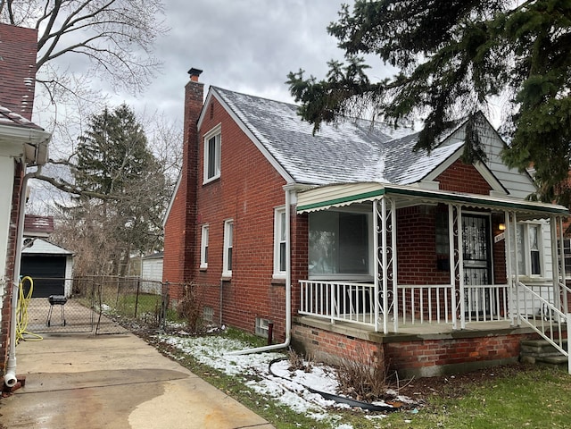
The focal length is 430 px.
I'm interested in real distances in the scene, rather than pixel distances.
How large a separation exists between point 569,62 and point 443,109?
286 cm

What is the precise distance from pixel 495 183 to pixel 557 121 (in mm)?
6303

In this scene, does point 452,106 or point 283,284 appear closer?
point 452,106

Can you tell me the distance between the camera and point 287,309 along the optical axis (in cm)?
874

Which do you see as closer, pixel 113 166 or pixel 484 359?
pixel 484 359

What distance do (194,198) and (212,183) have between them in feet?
4.99

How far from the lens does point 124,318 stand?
13.5 metres

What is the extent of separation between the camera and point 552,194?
359 inches

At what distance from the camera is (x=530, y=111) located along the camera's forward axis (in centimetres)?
450

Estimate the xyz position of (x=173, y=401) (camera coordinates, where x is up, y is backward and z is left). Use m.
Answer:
(-2.42, -5.59, 1.45)

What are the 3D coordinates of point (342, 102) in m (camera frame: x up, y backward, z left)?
(2.00, -7.71, -1.01)

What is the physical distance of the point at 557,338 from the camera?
848 centimetres

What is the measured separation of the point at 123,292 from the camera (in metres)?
19.0

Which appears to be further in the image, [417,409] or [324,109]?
[324,109]

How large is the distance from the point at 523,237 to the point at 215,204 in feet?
27.7

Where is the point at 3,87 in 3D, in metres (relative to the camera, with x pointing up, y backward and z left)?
(1.83, -6.22, 4.06)

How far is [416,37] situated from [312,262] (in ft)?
15.7

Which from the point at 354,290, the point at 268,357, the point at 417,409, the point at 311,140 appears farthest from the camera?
the point at 311,140

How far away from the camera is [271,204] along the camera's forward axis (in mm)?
9820

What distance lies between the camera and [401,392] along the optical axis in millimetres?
5977

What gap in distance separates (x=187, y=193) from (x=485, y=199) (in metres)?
9.68

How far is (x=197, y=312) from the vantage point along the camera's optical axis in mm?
10602

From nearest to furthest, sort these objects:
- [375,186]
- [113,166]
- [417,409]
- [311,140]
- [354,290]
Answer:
1. [417,409]
2. [375,186]
3. [354,290]
4. [311,140]
5. [113,166]
